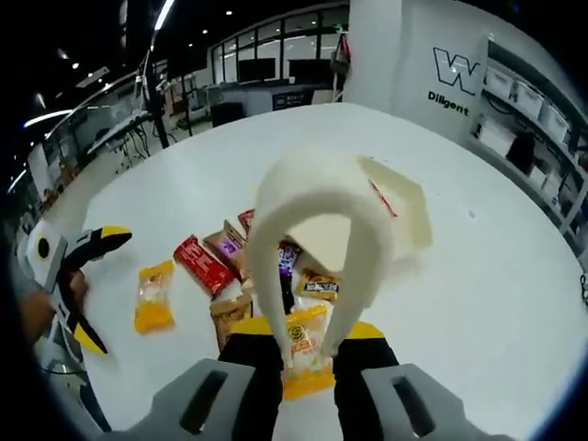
The scene depth at the wrapped snacks seen at 288,266 is eighteen centimetres.
Seen from the camera, the spot at pixel 214,169 lies at a depth of thirty-two centimetres.
The offset in depth of the cream container seen at 404,216 relative to the spot at pixel 240,300 is eight centimetres.
The wrapped snacks seen at 288,266 and the cream container seen at 404,216 sit about sixteen centimetres from each other.
In terms of distance to the camera, between the spot at pixel 256,328 and the spot at pixel 220,298 the larger belongs to the spot at pixel 220,298.
Between the spot at pixel 288,305 and the spot at pixel 390,139, the greater distance from the camera belongs to the spot at pixel 390,139.
The range from the camera to the spot at pixel 438,338 is thirteen centimetres.
